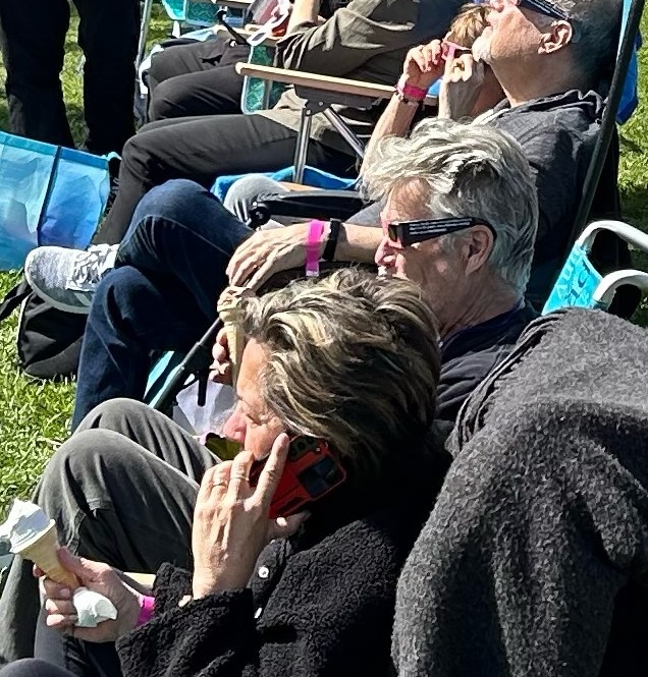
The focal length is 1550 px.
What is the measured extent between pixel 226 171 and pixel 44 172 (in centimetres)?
100

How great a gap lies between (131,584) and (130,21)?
4.07 meters

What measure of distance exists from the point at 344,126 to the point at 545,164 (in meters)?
1.01

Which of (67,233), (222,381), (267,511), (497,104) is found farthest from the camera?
(67,233)

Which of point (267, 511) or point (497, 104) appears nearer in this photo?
point (267, 511)

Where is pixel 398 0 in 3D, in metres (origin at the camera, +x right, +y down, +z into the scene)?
(0.22, -1.00, 4.67)

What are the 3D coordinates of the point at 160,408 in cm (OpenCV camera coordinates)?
(-39, 17, 371)

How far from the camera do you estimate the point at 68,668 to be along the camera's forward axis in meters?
2.41

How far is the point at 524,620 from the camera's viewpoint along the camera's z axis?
5.86ft

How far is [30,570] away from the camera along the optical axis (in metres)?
2.67

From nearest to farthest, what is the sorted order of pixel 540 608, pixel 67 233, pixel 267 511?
1. pixel 540 608
2. pixel 267 511
3. pixel 67 233

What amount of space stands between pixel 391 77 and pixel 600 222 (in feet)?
5.86

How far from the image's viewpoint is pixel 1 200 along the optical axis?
18.0 feet

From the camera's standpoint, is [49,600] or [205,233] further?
[205,233]

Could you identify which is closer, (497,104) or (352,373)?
(352,373)

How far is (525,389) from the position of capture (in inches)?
80.0

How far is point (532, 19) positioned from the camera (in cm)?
380

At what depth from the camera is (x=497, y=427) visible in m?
1.85

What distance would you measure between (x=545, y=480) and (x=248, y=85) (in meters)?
3.58

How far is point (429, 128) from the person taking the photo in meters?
2.88

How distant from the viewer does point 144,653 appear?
6.73ft

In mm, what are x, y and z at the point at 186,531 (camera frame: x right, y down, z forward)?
(-236, 334, 2654)

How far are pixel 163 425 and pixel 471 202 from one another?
721 mm
